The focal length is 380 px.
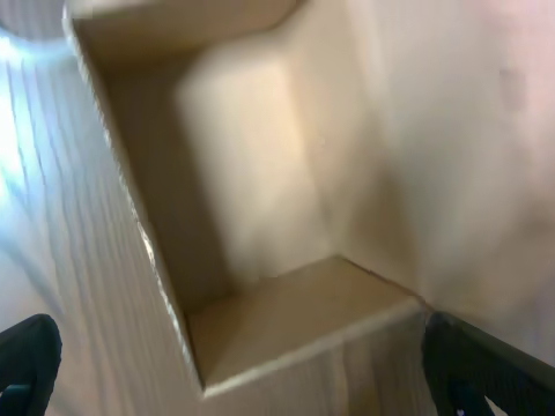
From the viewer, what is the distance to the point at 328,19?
209 mm

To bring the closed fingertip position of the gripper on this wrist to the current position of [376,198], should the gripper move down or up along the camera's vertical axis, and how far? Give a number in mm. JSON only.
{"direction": "up", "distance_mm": 40}

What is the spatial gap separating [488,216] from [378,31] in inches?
5.55

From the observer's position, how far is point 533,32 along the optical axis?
25.0 cm

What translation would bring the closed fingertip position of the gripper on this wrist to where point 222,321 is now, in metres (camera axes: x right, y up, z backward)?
(-0.027, -0.043, -0.158)

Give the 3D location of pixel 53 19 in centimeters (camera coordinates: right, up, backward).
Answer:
(-14.7, 12.4, -22.9)

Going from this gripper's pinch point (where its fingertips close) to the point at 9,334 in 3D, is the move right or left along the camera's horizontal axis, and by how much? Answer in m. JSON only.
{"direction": "left", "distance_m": 0.047}

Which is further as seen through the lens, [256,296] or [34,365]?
[256,296]

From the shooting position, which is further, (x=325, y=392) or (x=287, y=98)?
(x=325, y=392)

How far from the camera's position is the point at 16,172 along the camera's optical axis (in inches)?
9.13

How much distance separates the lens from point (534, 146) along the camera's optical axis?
0.270 metres

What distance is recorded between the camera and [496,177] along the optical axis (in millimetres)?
261

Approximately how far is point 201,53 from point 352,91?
11.5 centimetres

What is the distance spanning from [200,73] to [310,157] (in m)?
0.101

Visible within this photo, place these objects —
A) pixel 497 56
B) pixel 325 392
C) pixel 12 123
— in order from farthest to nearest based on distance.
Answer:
pixel 325 392
pixel 497 56
pixel 12 123

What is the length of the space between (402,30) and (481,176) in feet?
0.348

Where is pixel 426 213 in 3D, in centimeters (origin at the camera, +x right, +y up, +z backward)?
(8.4, -0.3, -22.6)

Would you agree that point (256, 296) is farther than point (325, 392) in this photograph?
No

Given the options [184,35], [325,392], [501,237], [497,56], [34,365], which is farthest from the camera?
[325,392]

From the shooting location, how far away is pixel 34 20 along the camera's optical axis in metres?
0.226

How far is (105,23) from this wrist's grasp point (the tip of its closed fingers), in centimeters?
14.5

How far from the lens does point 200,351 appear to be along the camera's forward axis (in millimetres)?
222

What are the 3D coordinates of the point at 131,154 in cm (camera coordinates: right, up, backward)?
(-10.2, 3.7, -25.2)

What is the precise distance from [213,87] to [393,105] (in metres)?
0.127

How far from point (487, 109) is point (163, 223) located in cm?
22.6

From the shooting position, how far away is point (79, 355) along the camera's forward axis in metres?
0.258

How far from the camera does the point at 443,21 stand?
0.734 feet
